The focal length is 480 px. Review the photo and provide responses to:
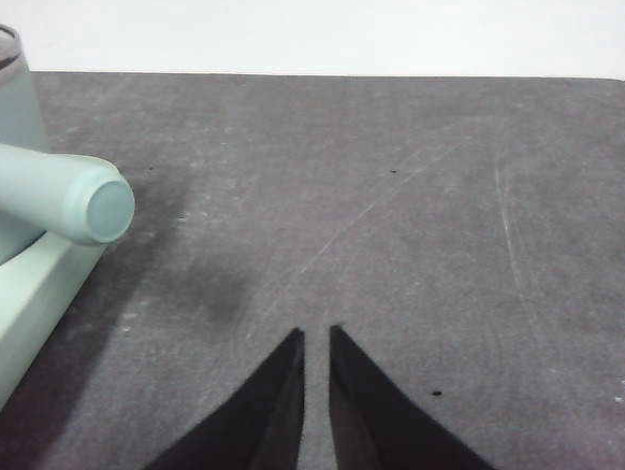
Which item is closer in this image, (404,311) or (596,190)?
(404,311)

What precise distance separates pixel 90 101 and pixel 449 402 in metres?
0.541

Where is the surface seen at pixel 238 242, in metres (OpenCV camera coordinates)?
(-0.054, 0.006, 0.355)

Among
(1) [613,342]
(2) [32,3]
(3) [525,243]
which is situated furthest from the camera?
(2) [32,3]

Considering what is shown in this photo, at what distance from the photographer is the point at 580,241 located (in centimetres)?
36.0

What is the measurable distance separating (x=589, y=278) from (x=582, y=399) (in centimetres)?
10.7

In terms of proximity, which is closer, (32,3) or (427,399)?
(427,399)

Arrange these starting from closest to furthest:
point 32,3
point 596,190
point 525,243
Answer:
1. point 525,243
2. point 596,190
3. point 32,3

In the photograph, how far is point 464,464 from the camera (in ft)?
0.225

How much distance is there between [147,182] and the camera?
1.402 ft

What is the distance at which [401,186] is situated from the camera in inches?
16.72

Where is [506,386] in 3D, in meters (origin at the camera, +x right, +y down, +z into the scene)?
(0.100, 0.078, 0.253)

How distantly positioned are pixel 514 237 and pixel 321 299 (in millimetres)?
162

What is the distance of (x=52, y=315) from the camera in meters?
0.247

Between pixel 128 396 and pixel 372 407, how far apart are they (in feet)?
0.653

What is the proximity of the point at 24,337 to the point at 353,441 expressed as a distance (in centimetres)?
19.3

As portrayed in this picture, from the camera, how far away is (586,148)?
19.40 inches

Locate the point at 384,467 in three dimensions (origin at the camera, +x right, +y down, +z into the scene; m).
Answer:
(0.010, 0.032, 0.068)

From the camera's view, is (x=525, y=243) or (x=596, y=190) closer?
(x=525, y=243)

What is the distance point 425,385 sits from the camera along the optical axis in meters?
0.253

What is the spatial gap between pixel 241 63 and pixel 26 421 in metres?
0.557

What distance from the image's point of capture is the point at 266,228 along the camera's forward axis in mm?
370

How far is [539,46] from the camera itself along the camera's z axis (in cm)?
65.4
